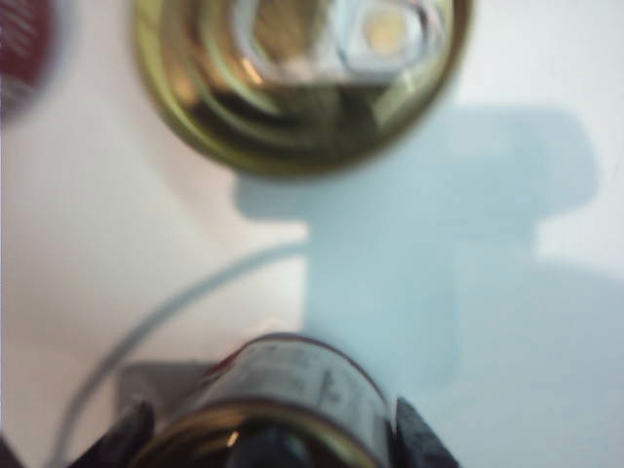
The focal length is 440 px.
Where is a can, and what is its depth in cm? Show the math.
Pixel: (276, 87)
Opposite edges: (147, 87), (443, 87)
Size in the image = 443 - 147 = 296 px
Actual size ≈ 4.8 cm
Depth = focal length * actual size / size in the image = 440 * 4.8 / 296 = 7.1 cm
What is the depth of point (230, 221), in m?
0.111
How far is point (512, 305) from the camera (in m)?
0.106
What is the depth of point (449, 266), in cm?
10.7
